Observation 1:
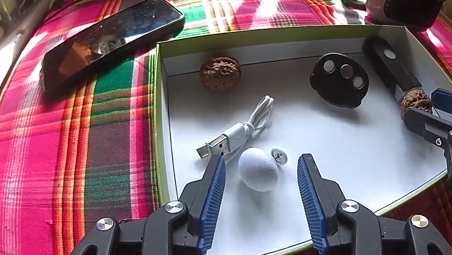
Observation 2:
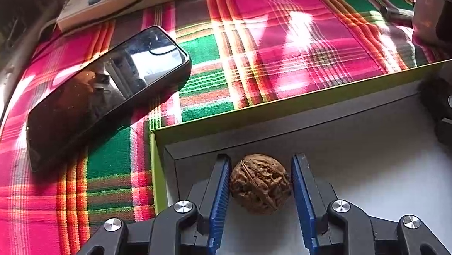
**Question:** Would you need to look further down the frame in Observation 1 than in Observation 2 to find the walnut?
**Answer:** no

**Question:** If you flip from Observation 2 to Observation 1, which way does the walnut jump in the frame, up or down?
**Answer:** up

